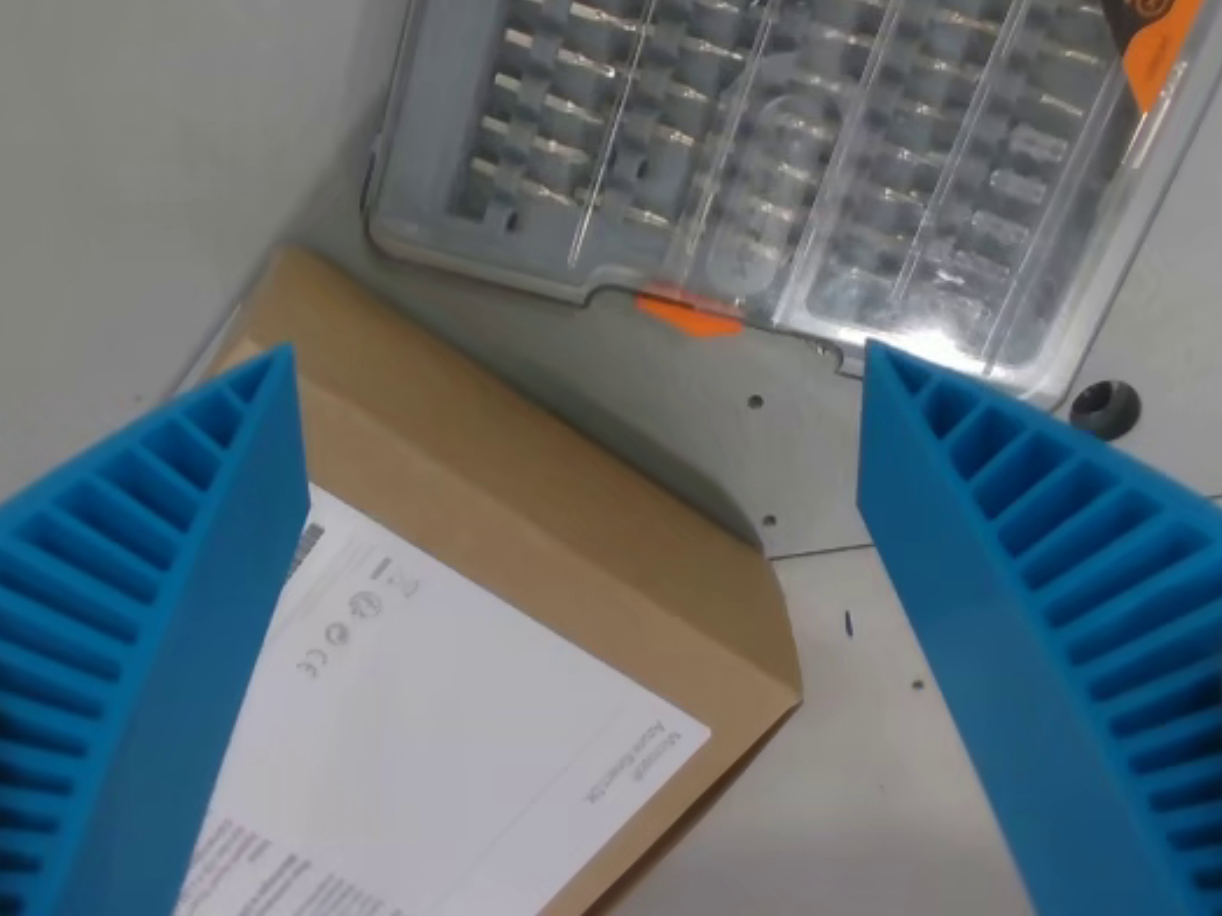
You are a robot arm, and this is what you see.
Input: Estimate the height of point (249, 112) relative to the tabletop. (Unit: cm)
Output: 0.0
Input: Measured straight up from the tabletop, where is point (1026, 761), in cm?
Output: 23.6
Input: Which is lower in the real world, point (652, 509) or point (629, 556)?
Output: point (652, 509)
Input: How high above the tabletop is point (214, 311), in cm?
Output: 0.0
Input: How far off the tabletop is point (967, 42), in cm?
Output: 1.9
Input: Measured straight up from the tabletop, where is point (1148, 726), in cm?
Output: 24.5
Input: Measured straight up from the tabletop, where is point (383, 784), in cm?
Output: 6.1
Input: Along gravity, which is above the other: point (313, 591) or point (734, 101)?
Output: point (313, 591)
